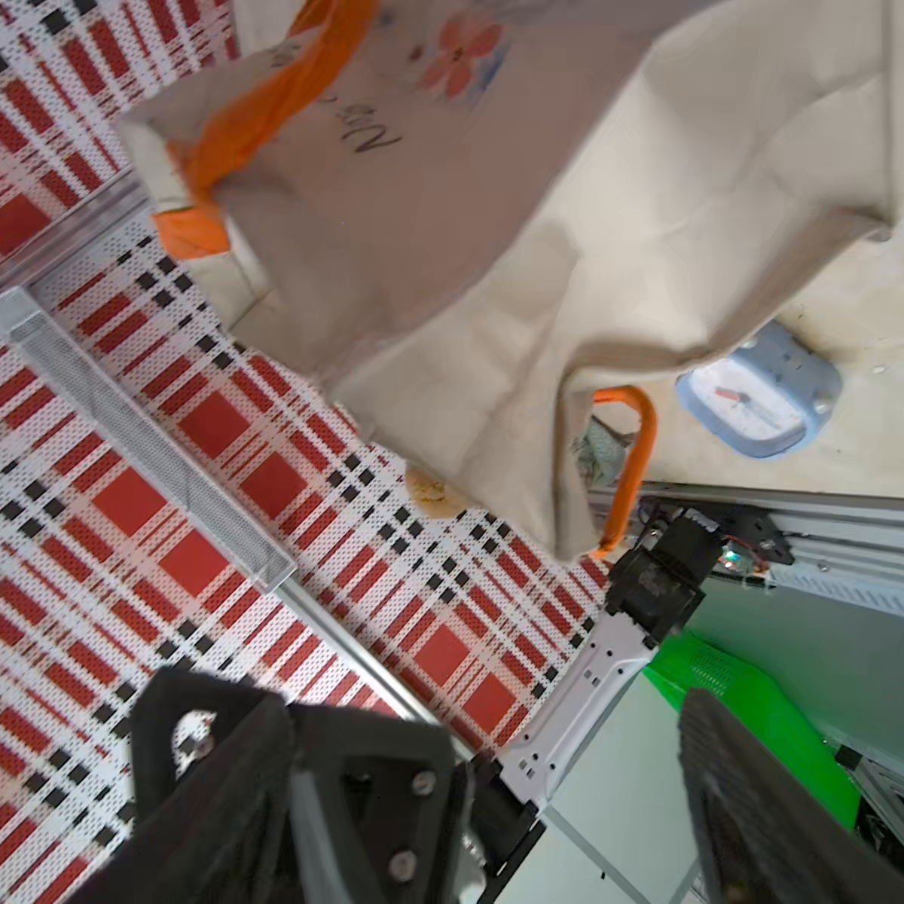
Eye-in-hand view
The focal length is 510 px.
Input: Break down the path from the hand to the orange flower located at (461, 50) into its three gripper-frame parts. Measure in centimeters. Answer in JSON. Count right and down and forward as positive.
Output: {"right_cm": -0.8, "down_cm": -12.8, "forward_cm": 17.8}
